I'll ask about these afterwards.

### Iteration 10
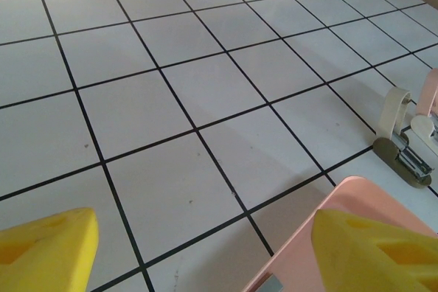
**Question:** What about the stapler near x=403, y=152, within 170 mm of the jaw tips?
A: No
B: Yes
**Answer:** A: No


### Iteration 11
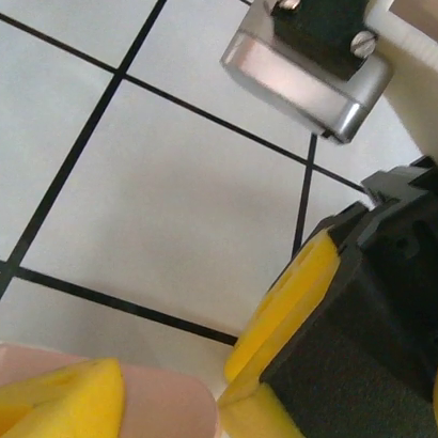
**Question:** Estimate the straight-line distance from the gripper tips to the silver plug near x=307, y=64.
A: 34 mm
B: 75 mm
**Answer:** B: 75 mm

